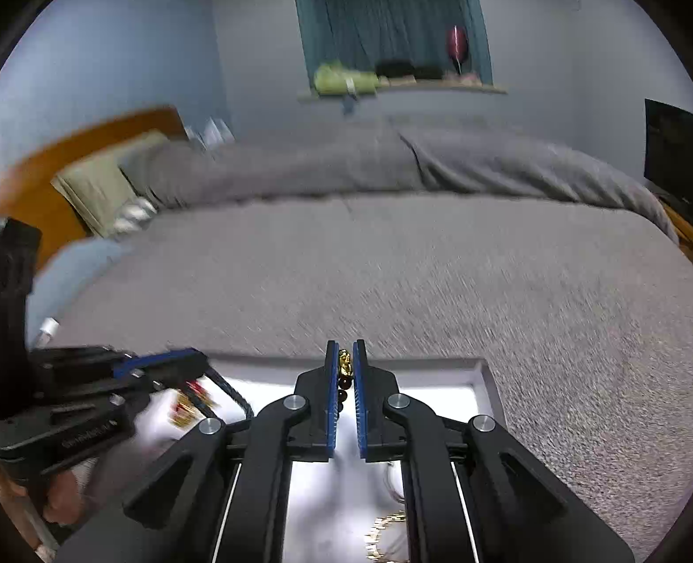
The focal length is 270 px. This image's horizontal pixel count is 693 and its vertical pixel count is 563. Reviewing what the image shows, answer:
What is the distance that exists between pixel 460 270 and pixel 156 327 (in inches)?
16.22

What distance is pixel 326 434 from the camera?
7.0cm

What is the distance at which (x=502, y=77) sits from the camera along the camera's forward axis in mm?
1354

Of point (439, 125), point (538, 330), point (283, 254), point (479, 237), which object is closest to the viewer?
point (538, 330)

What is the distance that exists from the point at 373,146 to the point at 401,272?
0.404 meters

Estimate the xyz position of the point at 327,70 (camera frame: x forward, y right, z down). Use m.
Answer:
(1.680, -0.148, -1.686)

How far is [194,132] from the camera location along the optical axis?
1.501 m

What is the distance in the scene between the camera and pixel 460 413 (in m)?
0.166

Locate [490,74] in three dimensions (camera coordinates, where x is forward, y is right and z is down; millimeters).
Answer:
(1389, 1095, -1571)

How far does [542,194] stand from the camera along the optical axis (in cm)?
45.3

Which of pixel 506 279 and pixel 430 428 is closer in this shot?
pixel 430 428

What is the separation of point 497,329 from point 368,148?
521 millimetres

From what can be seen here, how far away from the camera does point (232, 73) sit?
1652 mm

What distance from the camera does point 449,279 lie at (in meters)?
0.302

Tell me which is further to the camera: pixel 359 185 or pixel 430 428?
pixel 359 185

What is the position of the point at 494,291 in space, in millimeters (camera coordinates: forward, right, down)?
(269, 164, 11)

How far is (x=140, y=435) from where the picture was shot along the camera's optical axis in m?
0.171

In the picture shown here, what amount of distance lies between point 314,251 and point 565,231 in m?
0.428

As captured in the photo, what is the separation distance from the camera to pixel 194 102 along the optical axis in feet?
4.769

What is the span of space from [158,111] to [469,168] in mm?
1730

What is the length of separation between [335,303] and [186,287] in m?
0.261

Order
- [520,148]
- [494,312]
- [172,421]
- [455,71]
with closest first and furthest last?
1. [172,421]
2. [494,312]
3. [520,148]
4. [455,71]
